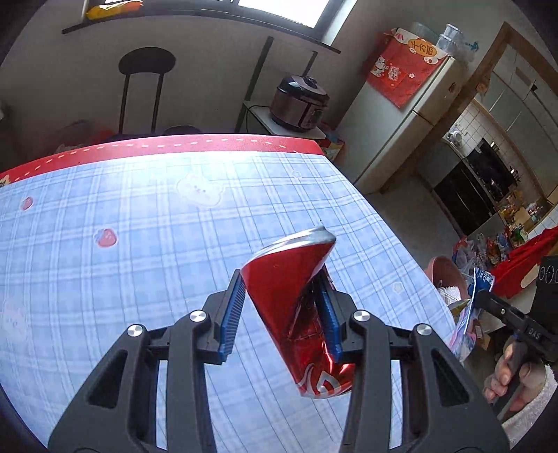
<question>Work out how far point (458,291) is from the camera's viewpoint. (Unit: cm) Round it. Write numbers in words.</question>
<answer>Forty-four centimetres</answer>
<question>Which is nearer in depth, point (194,116) or point (291,404)?</question>
<answer>Point (291,404)</answer>
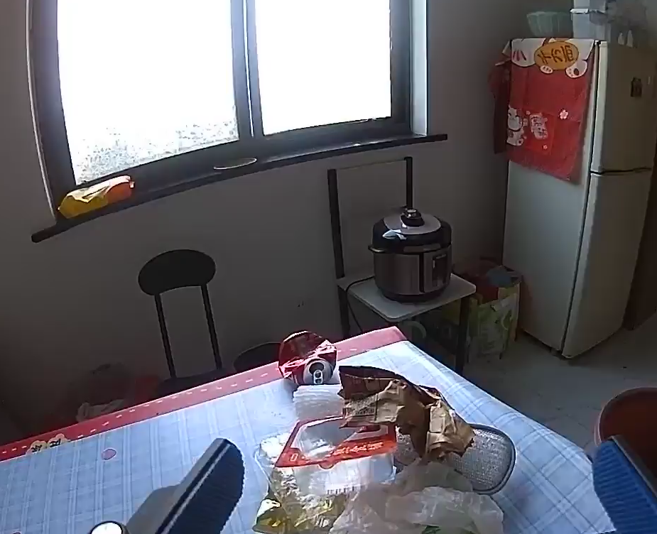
<question>Work out how far point (550,240) is from the camera's viewpoint. (Unit: cm) Round it. Write numbers in words.</question>
<answer>One hundred sixty-five centimetres</answer>
<question>Which is nearer in depth, point (88,272) or point (467,397)?</question>
<answer>Point (467,397)</answer>
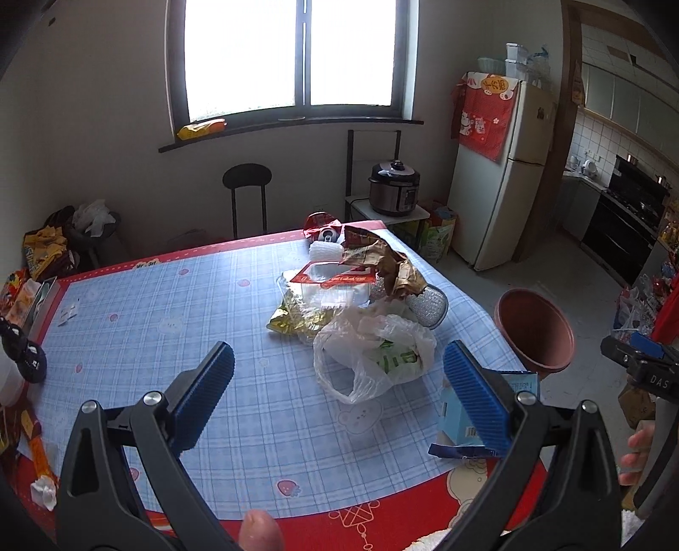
<question>Work out how far point (494,87) is from the camera's viewpoint. (Unit: cm) Round it. Write numbers in words.</question>
<answer>One hundred seven centimetres</answer>
<question>Which is nearer in depth, point (168,211) or point (142,142)?</question>
<answer>Point (142,142)</answer>
